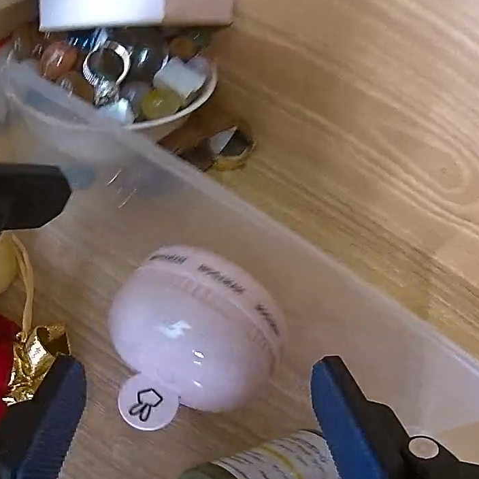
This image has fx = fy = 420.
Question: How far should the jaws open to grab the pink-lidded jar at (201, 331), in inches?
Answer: My estimate is 2.2 inches.

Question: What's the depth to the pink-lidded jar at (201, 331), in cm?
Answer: Close to 12.2 centimetres.

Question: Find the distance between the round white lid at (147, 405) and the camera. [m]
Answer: Close to 0.131 metres.

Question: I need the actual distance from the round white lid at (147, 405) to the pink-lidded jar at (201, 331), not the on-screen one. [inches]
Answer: Estimated: 1.3 inches.

